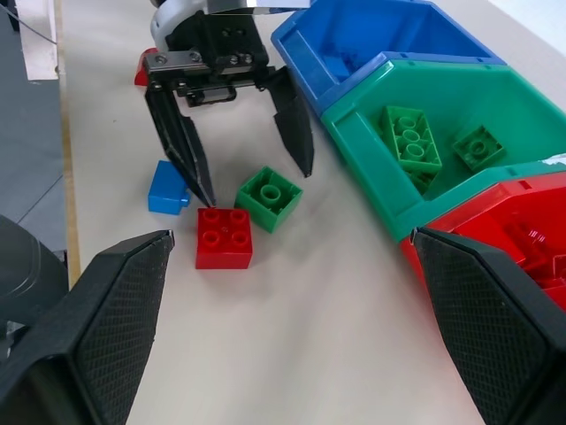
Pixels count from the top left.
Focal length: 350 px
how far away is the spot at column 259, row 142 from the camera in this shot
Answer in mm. 276 mm
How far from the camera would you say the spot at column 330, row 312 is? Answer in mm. 204 mm
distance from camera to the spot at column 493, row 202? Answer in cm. 19.3 cm
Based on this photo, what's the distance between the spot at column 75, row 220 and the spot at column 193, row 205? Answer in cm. 6.7 cm
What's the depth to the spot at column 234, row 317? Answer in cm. 18.9 cm
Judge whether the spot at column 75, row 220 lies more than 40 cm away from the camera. No
